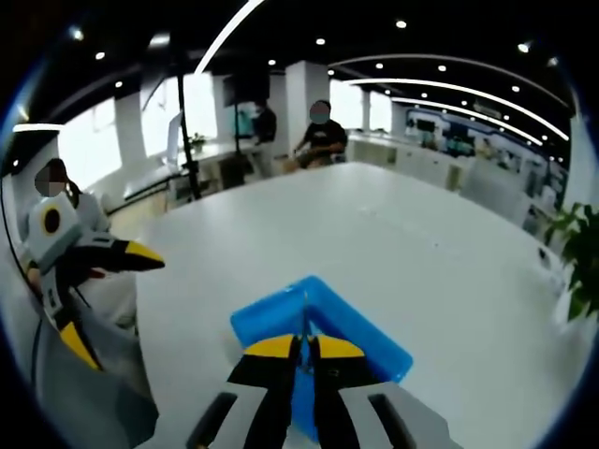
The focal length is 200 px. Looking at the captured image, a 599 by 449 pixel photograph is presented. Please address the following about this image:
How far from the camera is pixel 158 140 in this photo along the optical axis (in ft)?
8.684

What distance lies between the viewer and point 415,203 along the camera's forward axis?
59.5cm

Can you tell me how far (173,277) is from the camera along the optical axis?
32.2 centimetres

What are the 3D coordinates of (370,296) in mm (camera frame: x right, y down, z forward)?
(106, 90, 288)

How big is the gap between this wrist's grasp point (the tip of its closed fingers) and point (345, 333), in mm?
123

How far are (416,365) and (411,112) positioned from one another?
654.8 centimetres

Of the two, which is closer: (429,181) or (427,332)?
(427,332)

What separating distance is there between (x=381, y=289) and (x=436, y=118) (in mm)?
5648

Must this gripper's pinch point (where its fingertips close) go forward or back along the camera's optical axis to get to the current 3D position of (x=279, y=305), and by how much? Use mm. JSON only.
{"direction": "forward", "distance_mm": 111}

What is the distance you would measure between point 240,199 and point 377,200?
453mm

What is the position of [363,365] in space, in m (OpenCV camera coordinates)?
(0.025, 0.052, 0.067)

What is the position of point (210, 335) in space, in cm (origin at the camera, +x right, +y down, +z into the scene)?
(-12.7, 13.4, 23.0)

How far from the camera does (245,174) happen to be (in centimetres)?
220.7

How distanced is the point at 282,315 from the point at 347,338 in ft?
0.297

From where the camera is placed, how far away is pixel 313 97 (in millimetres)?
3071

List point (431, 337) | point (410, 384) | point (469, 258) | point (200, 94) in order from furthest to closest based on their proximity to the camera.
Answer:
point (200, 94)
point (469, 258)
point (431, 337)
point (410, 384)

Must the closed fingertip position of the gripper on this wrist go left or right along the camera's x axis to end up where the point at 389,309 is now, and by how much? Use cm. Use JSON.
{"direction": "right", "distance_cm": 12.7}

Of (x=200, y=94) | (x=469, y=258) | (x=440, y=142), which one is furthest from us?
(x=440, y=142)

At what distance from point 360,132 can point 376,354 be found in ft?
17.211

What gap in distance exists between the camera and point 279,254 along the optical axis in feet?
1.249

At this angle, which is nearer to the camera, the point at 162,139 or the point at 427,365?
the point at 427,365

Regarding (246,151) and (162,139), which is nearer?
(246,151)

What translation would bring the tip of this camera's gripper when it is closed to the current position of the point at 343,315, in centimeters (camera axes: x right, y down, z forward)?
(4.6, 3.0, 9.4)

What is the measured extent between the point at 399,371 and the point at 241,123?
199.1 centimetres

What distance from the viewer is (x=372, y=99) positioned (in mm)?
4275

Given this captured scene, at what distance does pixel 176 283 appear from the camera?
0.309 metres

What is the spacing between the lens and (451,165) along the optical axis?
5.605ft
